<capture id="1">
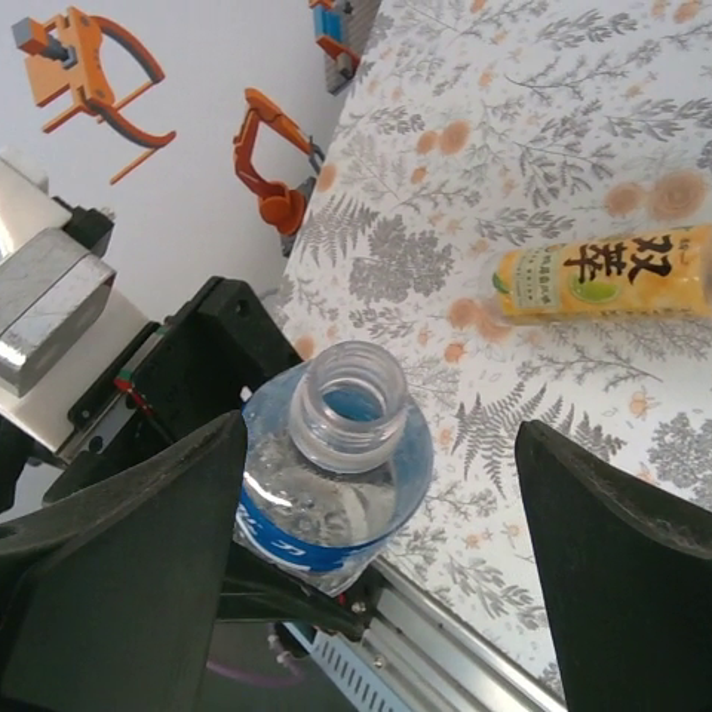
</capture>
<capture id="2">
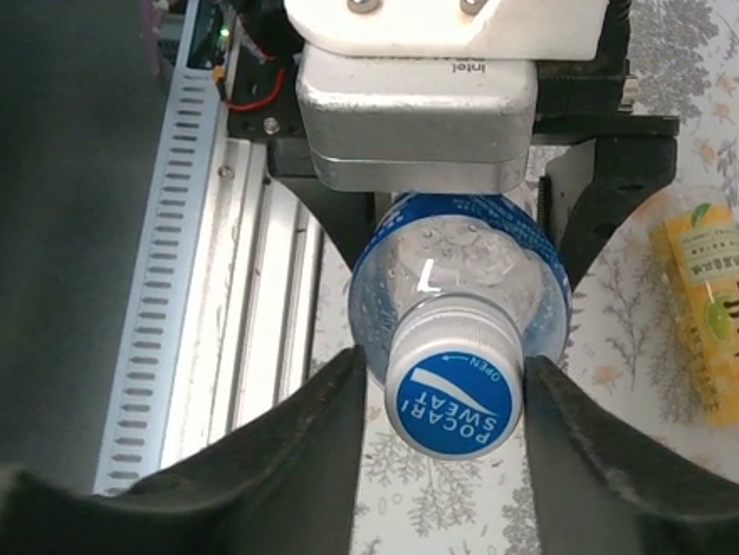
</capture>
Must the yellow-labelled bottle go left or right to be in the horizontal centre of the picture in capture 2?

Left.

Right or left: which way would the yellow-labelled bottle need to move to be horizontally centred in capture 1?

Left.

